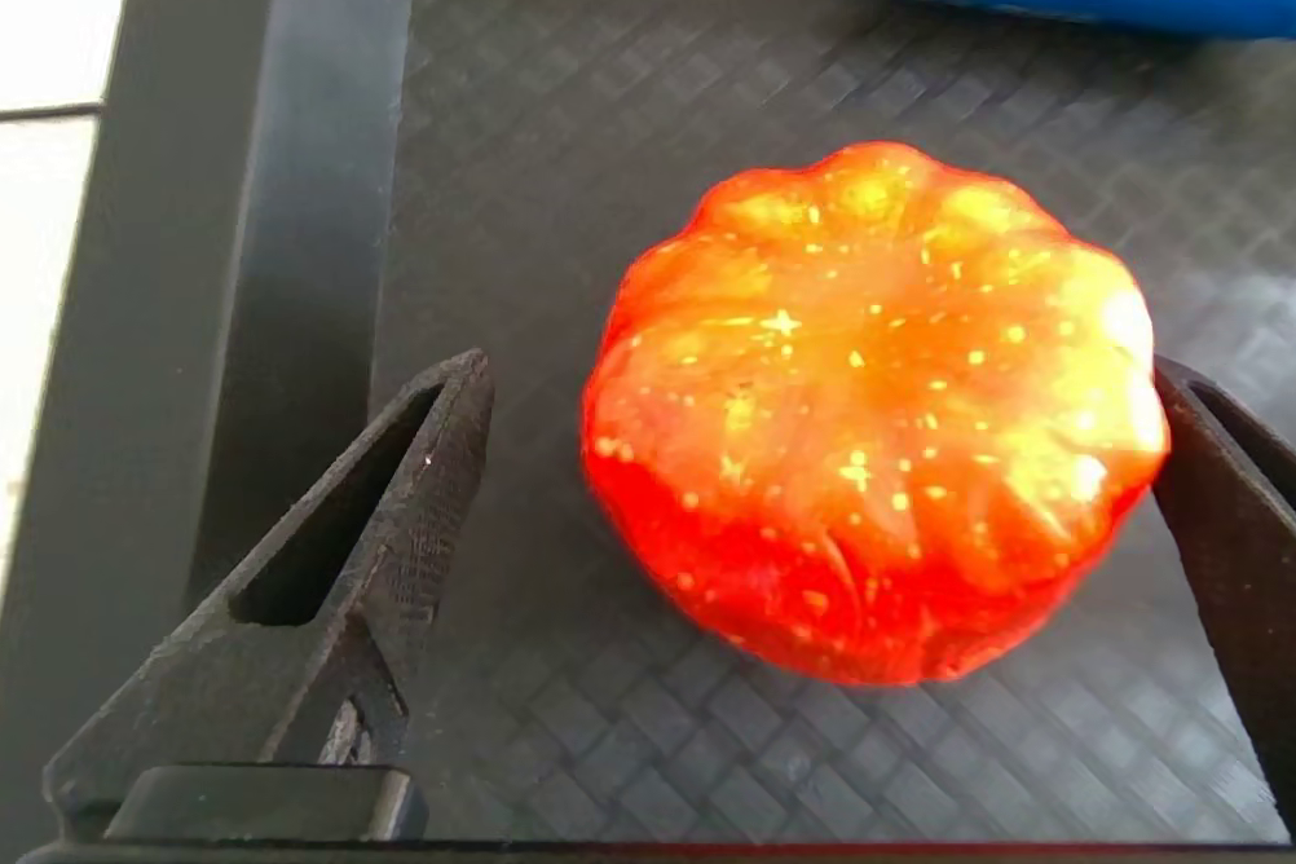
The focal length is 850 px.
Which is closer to the camera if you compare the dark tray at [638, 102] and the orange-red ribbed fruit at [877, 413]?
A) the dark tray
B) the orange-red ribbed fruit

B

Before I pick it up, is the orange-red ribbed fruit at [877, 413] wider than 2.9 centimetres?
A) No
B) Yes

B

